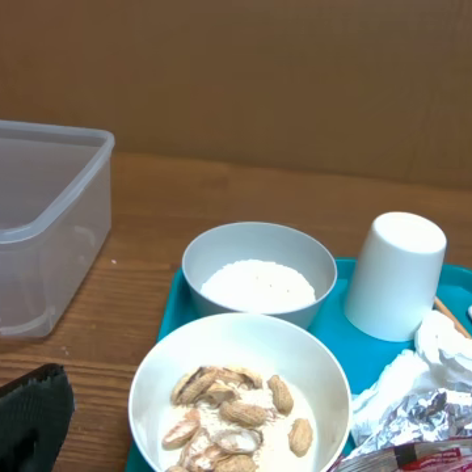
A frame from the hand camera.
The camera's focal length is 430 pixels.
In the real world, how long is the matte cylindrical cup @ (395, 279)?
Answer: 101 mm
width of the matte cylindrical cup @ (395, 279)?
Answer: 61 mm
